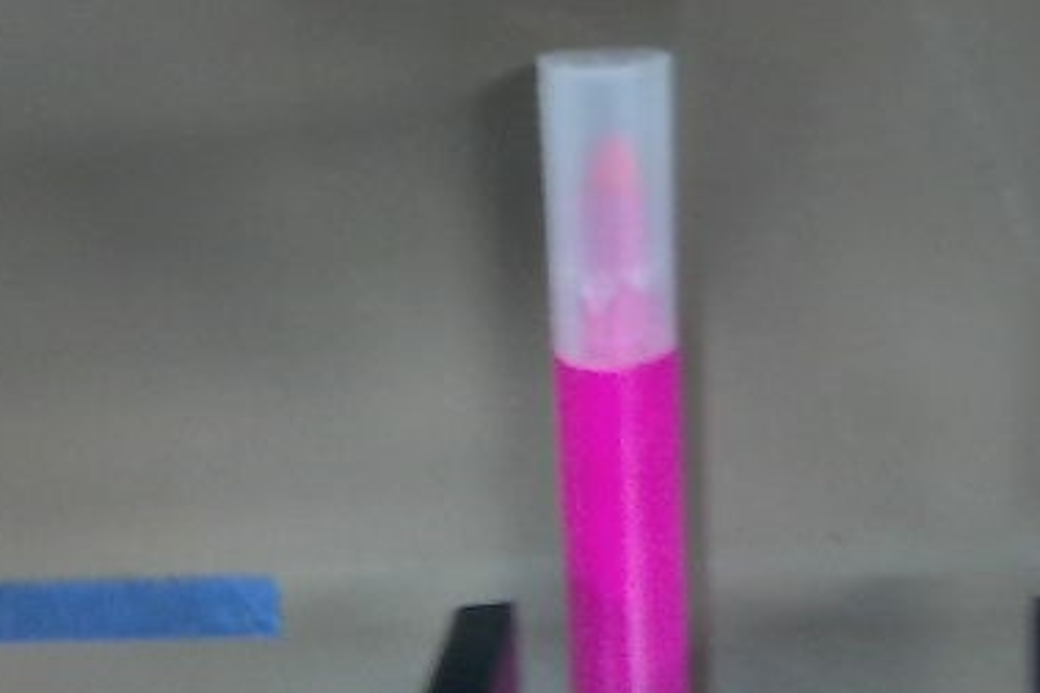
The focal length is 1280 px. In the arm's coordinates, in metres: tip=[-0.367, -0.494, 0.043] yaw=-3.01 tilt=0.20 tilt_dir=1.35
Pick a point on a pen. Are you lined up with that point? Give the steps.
Pen: at (627, 586)
Spot straight below the gripper: (770, 502)
Offset right in the picture ≈ -0.021 m
Offset up in the picture ≈ -0.005 m
Picture right, in the arm's axes = (cos(yaw), sin(yaw)) = (cos(-3.01), sin(-3.01)) = (-0.991, -0.131)
Picture up, in the arm's axes = (-sin(yaw), cos(yaw)) = (0.131, -0.991)
Move = offset right * picture right + offset up * picture up = -0.021 * (-0.991, -0.131) + (-0.005) * (0.131, -0.991) = (0.020, 0.008) m
Goal = tip + move = (-0.367, -0.494) + (0.020, 0.008) = (-0.347, -0.486) m
Distance to move = sqrt(0.020^2 + 0.008^2) = 0.022 m
Lined up (within 0.02 m)? 0.022 >= 0.02, so no
